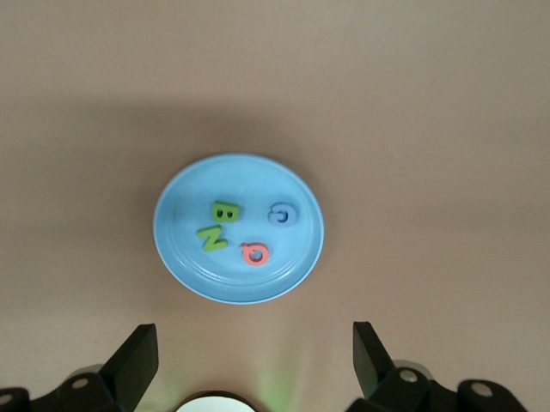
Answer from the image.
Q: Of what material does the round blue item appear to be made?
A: Plastic
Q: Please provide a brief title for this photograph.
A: Colourful letters on a blue plate
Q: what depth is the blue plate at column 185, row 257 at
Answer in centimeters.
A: about 41.7 cm
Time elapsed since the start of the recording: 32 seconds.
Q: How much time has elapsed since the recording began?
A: 32 seconds
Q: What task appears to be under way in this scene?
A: Picking or placing toy letters
